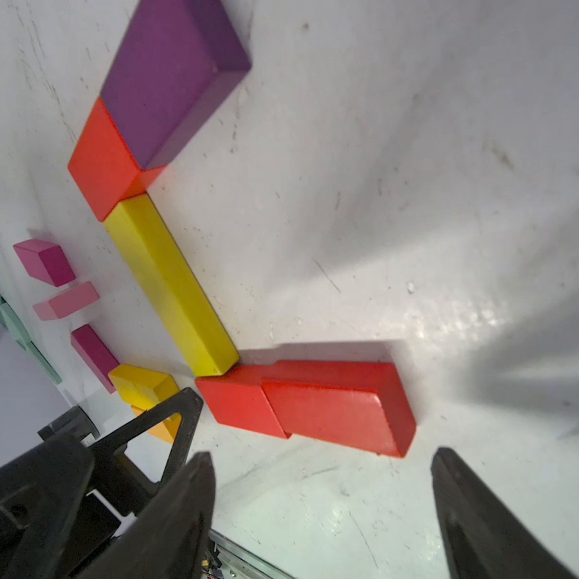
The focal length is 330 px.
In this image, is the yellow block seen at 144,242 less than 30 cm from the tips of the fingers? Yes
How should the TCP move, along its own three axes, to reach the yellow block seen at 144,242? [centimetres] Using the gripper's own axes, the move from the fingertips to the yellow block seen at 144,242 is 8.2 cm to the left, 3.7 cm up and 7.9 cm forward.
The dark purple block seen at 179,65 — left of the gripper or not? Yes
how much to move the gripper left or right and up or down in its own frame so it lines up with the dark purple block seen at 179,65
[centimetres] Shift 4.1 cm to the left and 9.8 cm up.
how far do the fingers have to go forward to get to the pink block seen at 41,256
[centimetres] Roughly 16.6 cm.
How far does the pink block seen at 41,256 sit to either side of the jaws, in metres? Just about 0.215 m to the left.
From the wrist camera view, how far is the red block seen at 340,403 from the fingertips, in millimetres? Roughly 26 mm.
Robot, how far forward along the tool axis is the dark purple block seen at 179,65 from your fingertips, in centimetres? 4.5 cm or so.
